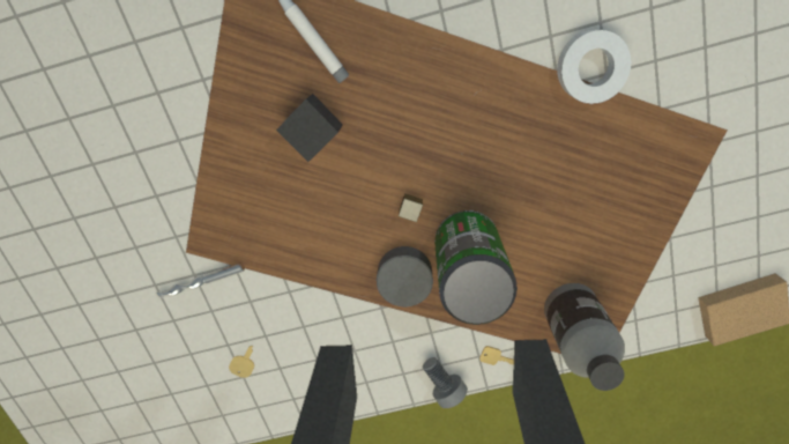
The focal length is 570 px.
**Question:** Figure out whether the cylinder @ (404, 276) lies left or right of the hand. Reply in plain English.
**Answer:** To center on the cylinder @ (404, 276), the arm must translate left.

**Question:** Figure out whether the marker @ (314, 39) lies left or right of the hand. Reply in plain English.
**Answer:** To center on the marker @ (314, 39), the arm must translate left.

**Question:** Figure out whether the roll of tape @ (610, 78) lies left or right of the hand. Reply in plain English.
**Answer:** To center on the roll of tape @ (610, 78), the arm must translate right.

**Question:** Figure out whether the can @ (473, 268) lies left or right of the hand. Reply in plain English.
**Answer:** To center on the can @ (473, 268), the arm must translate right.

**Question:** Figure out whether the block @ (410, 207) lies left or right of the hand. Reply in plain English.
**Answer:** To center on the block @ (410, 207), the arm must translate left.

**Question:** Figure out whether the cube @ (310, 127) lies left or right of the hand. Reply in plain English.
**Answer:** To center on the cube @ (310, 127), the arm must translate left.

